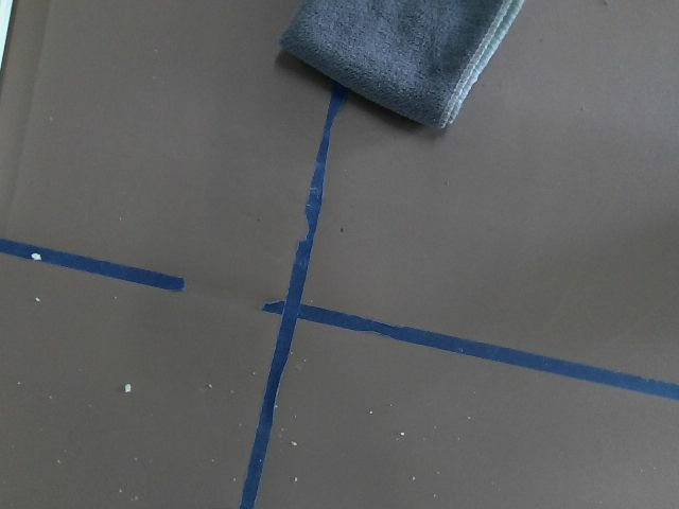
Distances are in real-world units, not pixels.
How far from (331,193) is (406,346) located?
0.364ft

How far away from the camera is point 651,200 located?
31.4 centimetres

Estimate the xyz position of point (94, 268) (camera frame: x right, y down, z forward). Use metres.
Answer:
(-0.163, 0.011, 0.325)

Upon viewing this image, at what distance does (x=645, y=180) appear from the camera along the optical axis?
314mm

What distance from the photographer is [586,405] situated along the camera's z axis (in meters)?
0.32

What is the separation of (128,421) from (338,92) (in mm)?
257

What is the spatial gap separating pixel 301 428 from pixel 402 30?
0.858 ft

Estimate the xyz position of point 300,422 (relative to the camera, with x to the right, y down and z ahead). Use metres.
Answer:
(-0.026, 0.111, 0.321)

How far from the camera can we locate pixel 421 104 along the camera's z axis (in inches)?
11.65

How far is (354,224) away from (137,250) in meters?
0.14

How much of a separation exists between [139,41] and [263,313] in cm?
19.7

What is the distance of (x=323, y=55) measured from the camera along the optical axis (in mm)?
299

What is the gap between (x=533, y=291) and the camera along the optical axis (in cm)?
31.6

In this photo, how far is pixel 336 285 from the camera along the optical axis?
12.59 inches

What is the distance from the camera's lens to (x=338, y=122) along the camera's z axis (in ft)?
1.05

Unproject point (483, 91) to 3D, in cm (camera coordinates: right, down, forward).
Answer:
(9.2, -10.4, 31.6)

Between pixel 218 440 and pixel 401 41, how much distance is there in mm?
281

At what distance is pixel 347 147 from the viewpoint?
1.046 ft
